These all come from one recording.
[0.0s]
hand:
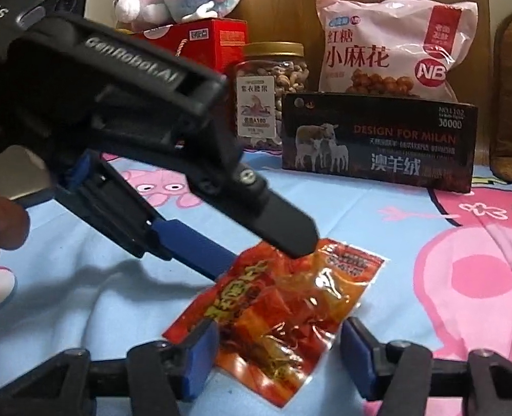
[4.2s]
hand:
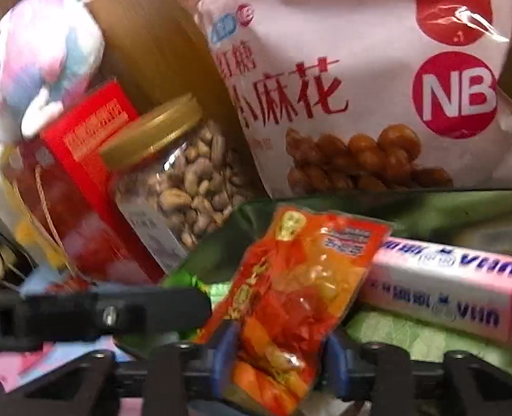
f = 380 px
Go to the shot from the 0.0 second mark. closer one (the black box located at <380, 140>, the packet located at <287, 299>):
the packet
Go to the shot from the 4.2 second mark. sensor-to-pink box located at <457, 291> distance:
12.2 cm
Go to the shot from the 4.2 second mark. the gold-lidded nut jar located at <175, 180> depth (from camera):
27.6 cm
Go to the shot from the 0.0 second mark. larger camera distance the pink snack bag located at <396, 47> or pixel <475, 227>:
the pink snack bag located at <396, 47>
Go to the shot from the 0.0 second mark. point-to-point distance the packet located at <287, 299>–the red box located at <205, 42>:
48.8 cm
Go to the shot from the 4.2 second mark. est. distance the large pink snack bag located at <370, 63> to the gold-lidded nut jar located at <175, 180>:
16.1 cm
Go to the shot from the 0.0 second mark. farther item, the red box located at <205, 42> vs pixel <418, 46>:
the red box located at <205, 42>
